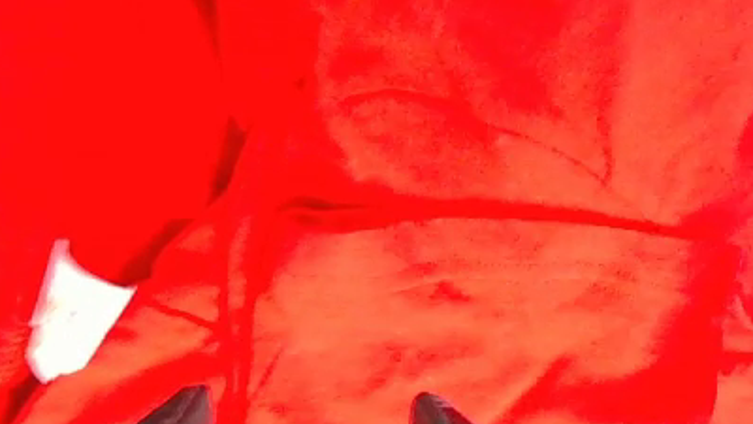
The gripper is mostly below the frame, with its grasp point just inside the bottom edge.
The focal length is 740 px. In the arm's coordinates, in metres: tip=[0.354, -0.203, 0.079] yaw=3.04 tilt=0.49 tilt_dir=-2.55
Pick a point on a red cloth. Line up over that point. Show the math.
Red cloth: pixel (507, 196)
Going straight down, the gripper lands at: (232, 283)
Gap right in the image ≈ 0.079 m
Gap up in the image ≈ 0.014 m
Image right, in the arm's axes = (cos(yaw), sin(yaw)) = (cos(3.04), sin(3.04)) = (-0.995, 0.101)
Image up, in the arm's axes = (-sin(yaw), cos(yaw)) = (-0.101, -0.995)
Move = gap right · image right + gap up · image up = 0.079 · (-0.995, 0.101) + 0.014 · (-0.101, -0.995) = (-0.080, -0.006) m
Target = tip + move = (0.354, -0.203) + (-0.080, -0.006) = (0.274, -0.209) m
Length of the move = √((-0.080)² + (-0.006)²) = 0.080 m
Lined up before the move (within 0.02 m)? 0.080 ≥ 0.02, so no
